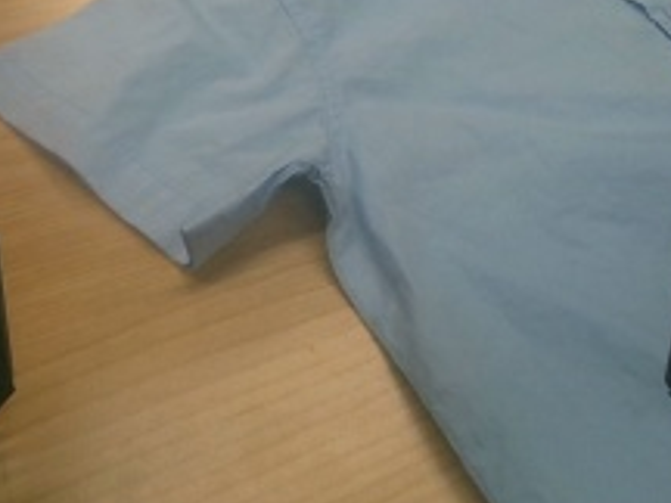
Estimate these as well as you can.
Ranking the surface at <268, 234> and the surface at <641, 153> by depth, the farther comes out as the surface at <641, 153>.
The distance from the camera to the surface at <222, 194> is 22.6 cm.
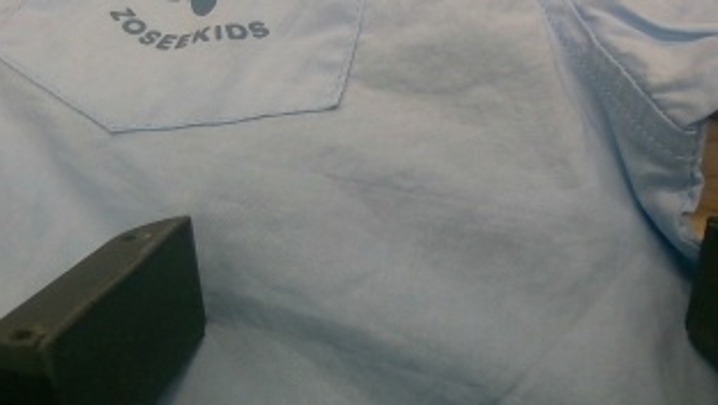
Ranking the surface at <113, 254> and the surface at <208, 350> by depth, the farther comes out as the surface at <208, 350>.
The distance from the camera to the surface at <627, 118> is 9.6 cm.
